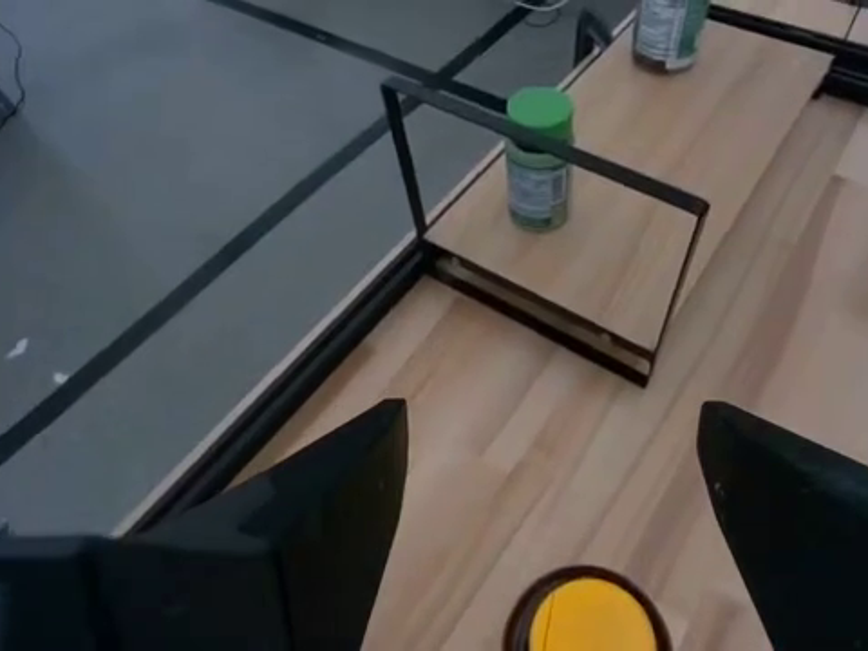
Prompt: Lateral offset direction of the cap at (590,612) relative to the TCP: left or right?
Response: Right.

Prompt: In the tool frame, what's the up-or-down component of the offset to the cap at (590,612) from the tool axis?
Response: 119 mm down.

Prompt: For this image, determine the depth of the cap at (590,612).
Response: 220 mm.

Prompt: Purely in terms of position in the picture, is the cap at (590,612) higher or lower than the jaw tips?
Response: Lower.

